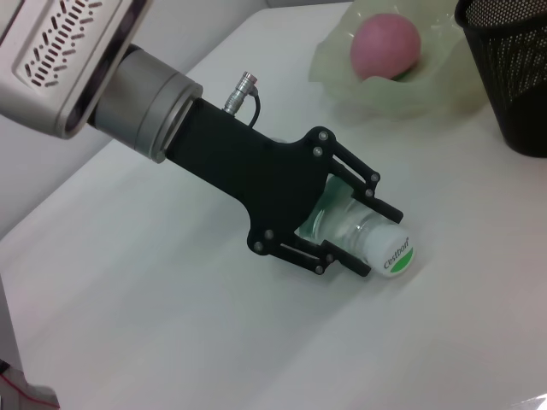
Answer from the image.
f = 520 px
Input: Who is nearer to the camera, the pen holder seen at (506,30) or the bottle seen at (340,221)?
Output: the pen holder
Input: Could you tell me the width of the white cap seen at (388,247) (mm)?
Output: ~30 mm
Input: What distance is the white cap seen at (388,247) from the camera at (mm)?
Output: ~323 mm
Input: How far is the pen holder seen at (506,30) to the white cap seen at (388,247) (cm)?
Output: ~14.0 cm
